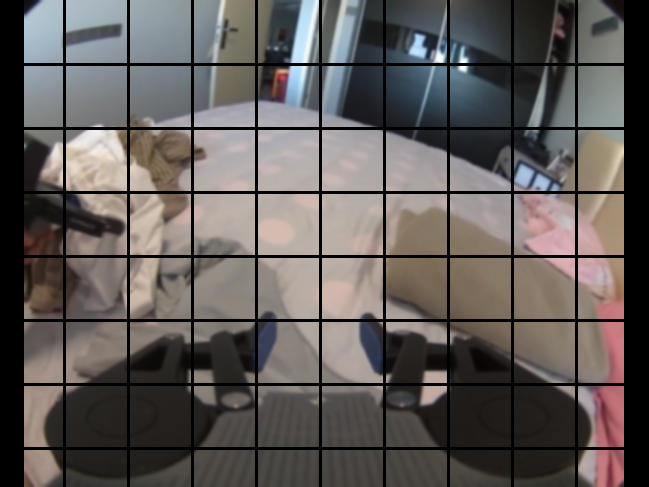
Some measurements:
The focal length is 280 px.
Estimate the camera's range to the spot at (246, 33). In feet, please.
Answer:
6.0
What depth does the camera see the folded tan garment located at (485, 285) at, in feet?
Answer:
1.3
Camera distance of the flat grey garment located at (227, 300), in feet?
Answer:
1.1
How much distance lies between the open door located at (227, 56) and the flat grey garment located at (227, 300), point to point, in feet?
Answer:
7.4
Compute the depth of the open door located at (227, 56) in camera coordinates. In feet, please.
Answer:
5.8
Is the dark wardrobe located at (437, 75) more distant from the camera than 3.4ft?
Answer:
yes
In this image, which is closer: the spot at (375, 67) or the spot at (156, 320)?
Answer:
spot at (156, 320)
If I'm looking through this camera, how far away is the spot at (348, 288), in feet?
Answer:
1.4
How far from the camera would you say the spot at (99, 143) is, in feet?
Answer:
1.6
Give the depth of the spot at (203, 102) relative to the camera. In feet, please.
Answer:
6.3
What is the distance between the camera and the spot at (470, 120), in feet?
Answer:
6.0
